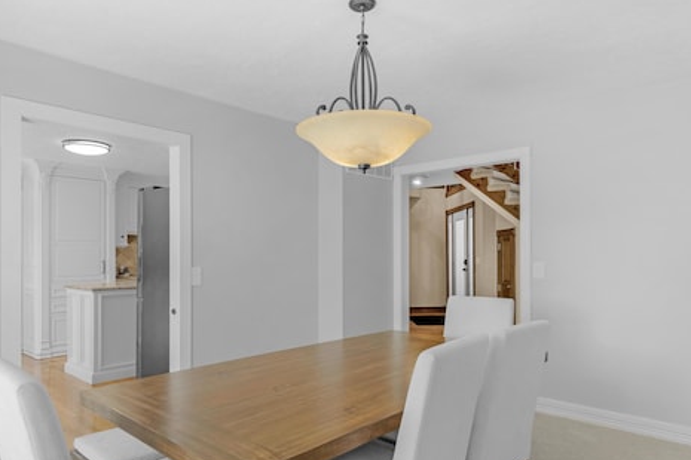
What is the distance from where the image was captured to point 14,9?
232 centimetres

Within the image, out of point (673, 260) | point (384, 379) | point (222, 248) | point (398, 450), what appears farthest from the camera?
point (222, 248)

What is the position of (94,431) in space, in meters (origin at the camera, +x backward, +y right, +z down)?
(-3.19, -1.65, 1.33)

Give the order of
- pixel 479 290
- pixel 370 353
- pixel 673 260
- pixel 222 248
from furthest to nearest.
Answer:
pixel 479 290 → pixel 222 248 → pixel 673 260 → pixel 370 353

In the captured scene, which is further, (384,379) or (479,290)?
(479,290)

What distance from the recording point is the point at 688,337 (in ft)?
9.31

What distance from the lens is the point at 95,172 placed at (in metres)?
5.98

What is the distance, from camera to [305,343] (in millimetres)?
4127

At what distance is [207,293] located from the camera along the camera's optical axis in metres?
3.49

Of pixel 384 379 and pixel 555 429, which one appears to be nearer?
pixel 384 379

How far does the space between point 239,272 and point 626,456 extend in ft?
9.21

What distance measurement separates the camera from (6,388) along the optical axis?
1.08 m

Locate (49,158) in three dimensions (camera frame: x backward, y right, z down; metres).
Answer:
(-5.43, -3.21, -0.78)

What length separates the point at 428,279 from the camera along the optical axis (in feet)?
27.8

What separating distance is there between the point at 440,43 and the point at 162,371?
10.5 feet

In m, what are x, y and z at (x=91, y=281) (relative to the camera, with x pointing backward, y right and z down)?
(-5.98, -3.08, 0.63)

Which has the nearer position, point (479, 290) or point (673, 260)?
point (673, 260)

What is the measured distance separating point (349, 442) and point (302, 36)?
2.01m

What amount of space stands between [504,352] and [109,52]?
2.60 metres

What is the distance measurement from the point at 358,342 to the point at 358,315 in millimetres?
1637

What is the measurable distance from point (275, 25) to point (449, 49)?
3.10 ft

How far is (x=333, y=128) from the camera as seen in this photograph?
1820 mm

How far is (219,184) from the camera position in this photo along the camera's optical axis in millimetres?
3584
